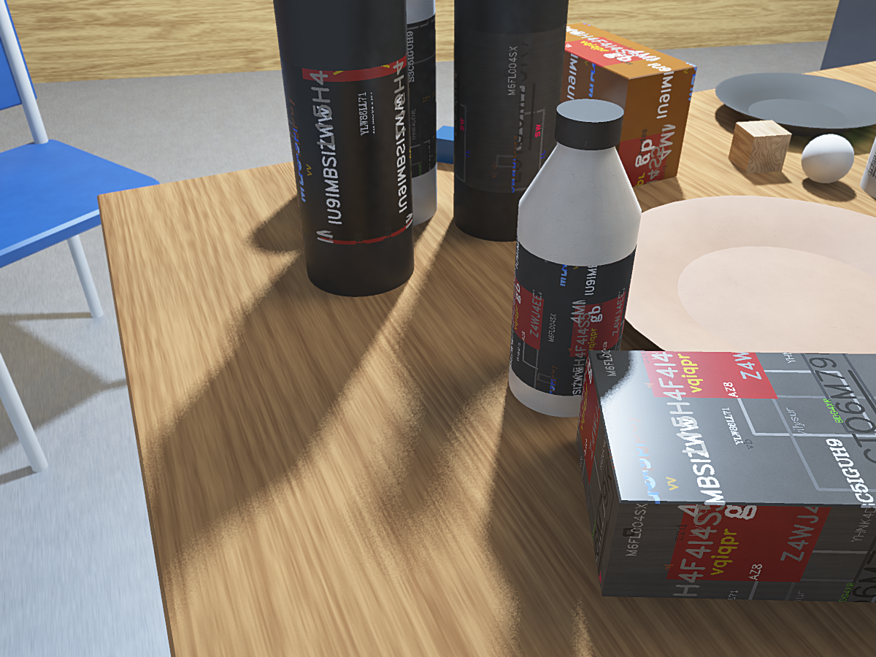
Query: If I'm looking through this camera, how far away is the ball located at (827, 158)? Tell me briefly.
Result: Somewhere near 62.4 cm.
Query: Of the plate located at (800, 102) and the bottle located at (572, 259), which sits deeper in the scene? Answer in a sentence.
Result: That would be the plate.
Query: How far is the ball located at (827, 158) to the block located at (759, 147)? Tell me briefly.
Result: Estimated: 5.5 cm.
